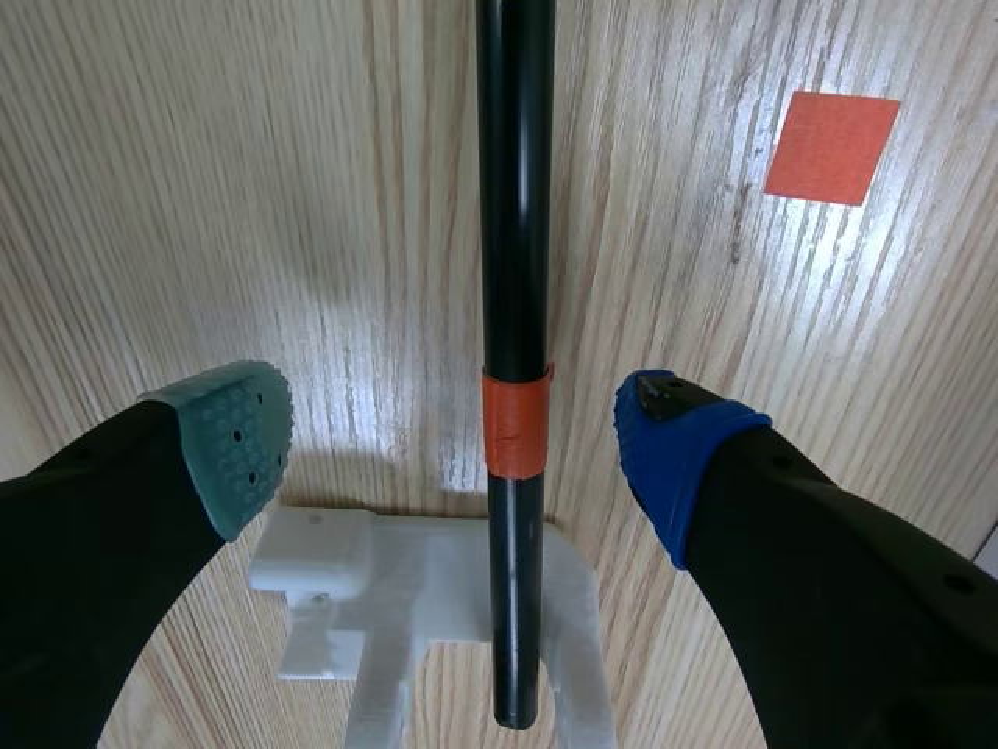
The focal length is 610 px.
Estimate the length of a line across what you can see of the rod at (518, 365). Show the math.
Actual size ≈ 1.1 cm
Opposite edges: (484, 365), (546, 365)
Size in the image = 546 - 484 = 62 px
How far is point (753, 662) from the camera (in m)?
0.090
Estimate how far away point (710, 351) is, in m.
0.137
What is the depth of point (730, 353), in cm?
13.8
